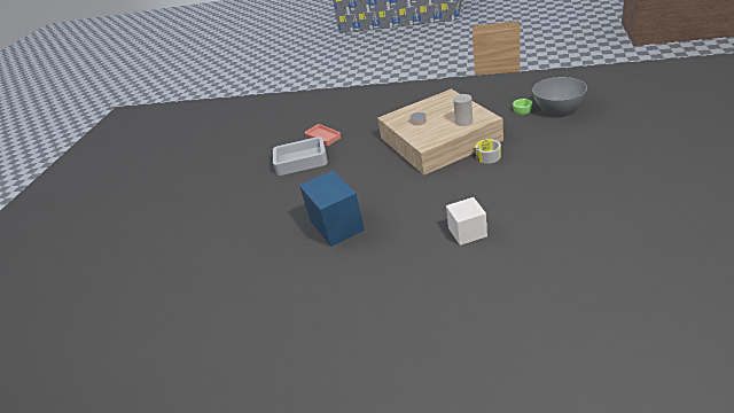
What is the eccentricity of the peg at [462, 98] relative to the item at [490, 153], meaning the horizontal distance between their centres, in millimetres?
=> 61 millimeters.
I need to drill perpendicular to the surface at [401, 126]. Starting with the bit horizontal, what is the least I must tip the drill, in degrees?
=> 89 deg.
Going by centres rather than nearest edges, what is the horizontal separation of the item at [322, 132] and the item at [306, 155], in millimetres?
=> 88 millimeters.
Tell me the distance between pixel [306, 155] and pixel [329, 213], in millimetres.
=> 270 millimeters.
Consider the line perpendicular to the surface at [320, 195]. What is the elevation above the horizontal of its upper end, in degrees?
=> 90 deg.
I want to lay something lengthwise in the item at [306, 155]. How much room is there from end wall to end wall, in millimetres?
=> 83 millimeters.
